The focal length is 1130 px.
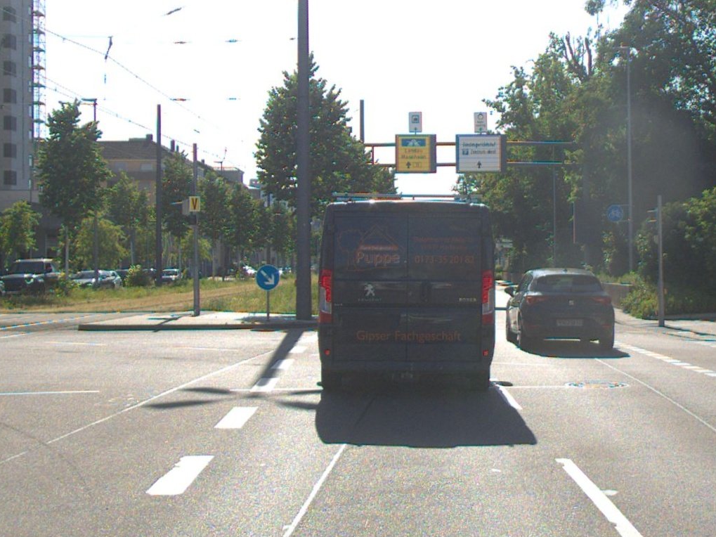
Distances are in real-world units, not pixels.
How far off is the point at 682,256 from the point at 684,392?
23.7 metres

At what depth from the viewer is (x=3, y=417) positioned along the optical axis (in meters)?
11.0

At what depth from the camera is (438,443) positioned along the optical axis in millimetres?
9611

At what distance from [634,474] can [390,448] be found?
2092 millimetres

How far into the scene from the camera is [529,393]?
12993mm

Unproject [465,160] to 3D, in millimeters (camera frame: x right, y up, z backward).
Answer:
(4936, 4731, -51913)

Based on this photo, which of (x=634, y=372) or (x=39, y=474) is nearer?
(x=39, y=474)

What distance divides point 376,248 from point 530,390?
8.48ft

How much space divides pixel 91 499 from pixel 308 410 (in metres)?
4.24

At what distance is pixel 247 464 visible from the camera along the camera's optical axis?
8.43m

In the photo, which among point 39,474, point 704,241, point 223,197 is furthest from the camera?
point 223,197

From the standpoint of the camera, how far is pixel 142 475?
27.0 feet

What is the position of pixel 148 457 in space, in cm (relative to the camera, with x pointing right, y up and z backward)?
(-161, -140, -900)

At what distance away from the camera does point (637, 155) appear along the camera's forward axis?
142ft

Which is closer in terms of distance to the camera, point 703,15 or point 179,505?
point 179,505

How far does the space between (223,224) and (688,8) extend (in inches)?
1389

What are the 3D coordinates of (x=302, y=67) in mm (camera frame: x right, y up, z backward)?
(-1535, 5301, -31559)

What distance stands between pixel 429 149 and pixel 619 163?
10.8 metres

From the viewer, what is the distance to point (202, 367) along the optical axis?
1640 cm

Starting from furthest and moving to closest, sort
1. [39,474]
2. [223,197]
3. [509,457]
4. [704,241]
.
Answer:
[223,197] → [704,241] → [509,457] → [39,474]

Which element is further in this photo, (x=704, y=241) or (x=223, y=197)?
(x=223, y=197)

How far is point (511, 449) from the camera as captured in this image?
9173 millimetres

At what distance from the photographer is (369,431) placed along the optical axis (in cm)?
1017
